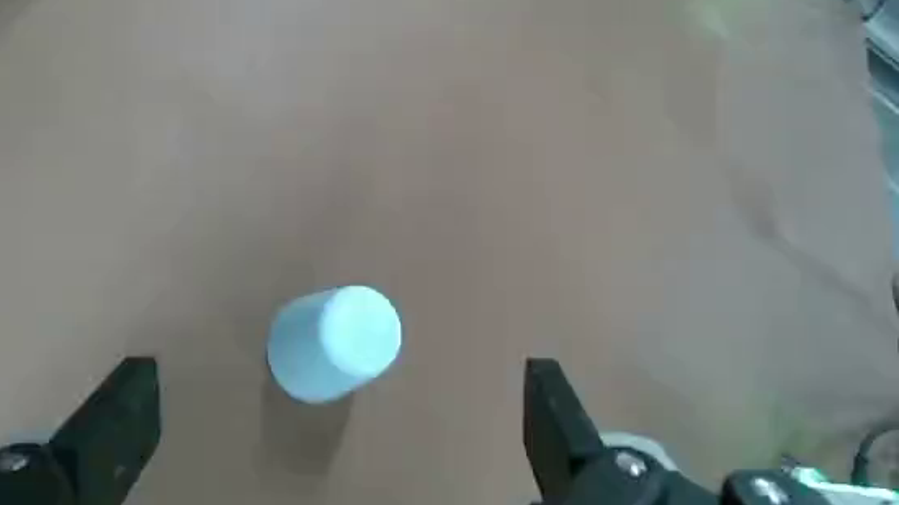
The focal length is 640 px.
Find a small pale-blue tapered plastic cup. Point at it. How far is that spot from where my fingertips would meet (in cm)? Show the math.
Where the fingertips would meet: pixel (345, 370), depth ≈ 15.6 cm
Small pale-blue tapered plastic cup: pixel (334, 340), depth ≈ 38.8 cm
Forward = object depth − fingertip depth = 38.8 − 15.6 = 23.2 cm
Right of the fingertips ≈ -1.9 cm
Down from the fingertips ≈ 5.7 cm
Straight-line distance = √(forward² + right² + down²) = √(23.2² + (-1.9)² + 5.7²) = 24.0 cm
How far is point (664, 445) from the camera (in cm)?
56.8
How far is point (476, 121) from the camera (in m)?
0.618
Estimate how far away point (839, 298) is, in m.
0.766
